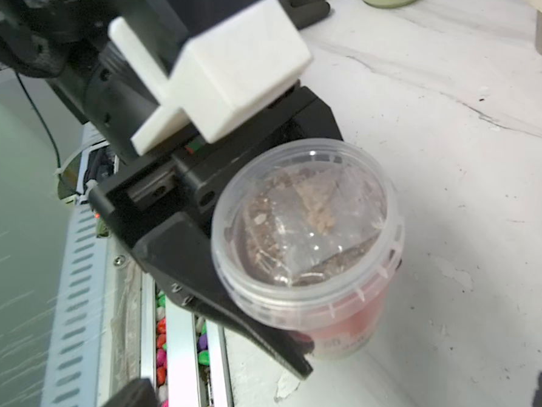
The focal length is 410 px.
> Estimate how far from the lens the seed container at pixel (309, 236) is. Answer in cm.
14.6
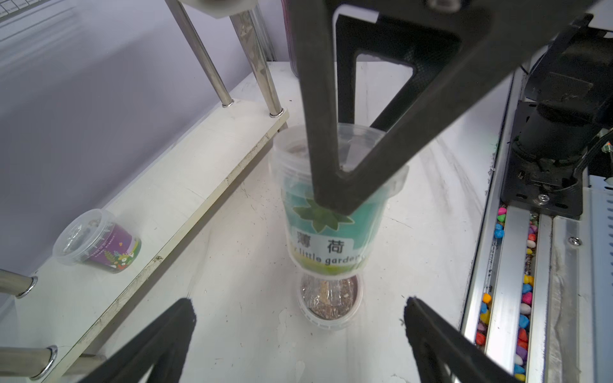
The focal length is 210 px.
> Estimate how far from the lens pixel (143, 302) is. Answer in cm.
33.7
